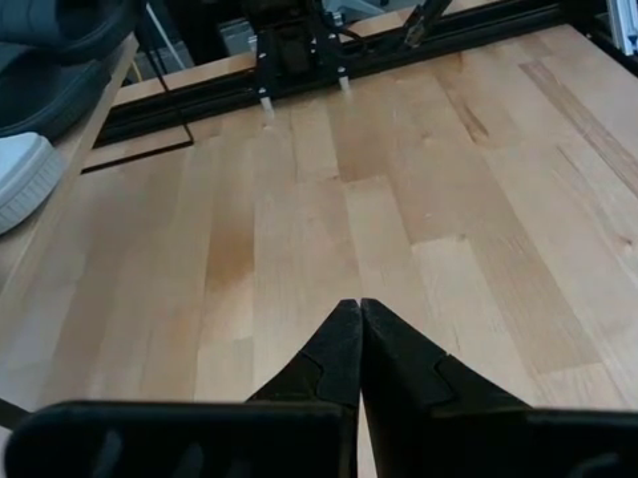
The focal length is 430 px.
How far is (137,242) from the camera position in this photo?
1.498 ft

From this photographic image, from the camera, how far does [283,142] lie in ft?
1.701

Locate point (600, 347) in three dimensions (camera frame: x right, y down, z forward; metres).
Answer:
(0.185, 0.071, 0.280)

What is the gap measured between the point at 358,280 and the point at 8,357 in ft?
1.076

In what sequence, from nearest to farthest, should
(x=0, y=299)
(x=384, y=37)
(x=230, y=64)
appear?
(x=0, y=299)
(x=384, y=37)
(x=230, y=64)

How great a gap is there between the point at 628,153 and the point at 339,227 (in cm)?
27.0

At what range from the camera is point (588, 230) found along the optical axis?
341 mm

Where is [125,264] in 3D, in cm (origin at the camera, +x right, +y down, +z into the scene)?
(-19.8, 2.7, 43.8)

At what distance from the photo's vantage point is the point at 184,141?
0.572 m

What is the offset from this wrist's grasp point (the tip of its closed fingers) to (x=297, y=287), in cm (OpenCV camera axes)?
(-2.9, 2.1, 26.0)

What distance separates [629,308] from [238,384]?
28.2 centimetres

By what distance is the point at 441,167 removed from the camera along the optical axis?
0.428 metres

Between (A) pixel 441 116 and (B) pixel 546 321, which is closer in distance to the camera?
(B) pixel 546 321

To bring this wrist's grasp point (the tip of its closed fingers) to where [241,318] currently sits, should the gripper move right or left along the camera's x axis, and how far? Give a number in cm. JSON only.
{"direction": "left", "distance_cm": 7.6}

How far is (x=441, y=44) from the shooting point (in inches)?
22.14

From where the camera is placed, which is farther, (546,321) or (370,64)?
(370,64)

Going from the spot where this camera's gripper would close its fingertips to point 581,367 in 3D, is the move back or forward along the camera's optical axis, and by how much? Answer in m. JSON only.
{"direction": "forward", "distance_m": 0.165}

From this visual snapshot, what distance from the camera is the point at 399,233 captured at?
1.257 feet

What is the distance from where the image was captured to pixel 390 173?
439 millimetres

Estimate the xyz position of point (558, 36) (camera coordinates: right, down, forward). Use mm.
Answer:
(303, -256, 540)

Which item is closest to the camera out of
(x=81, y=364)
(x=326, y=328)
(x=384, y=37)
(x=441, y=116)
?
(x=326, y=328)

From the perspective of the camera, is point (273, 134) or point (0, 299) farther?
point (273, 134)

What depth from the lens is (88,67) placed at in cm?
33.3

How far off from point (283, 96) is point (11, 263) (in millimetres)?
415

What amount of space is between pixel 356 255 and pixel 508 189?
15.1 centimetres

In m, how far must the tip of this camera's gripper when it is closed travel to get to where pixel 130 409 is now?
0.079

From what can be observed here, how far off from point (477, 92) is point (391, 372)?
1.637ft
